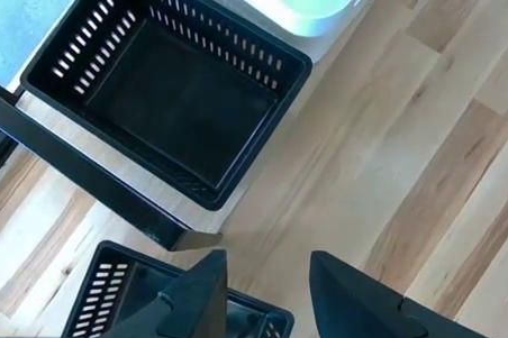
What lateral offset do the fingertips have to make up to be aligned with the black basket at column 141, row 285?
10.0 centimetres left

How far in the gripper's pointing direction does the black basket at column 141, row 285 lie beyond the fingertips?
17.9 centimetres

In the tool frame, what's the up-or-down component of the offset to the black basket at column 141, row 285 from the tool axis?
12.0 centimetres down

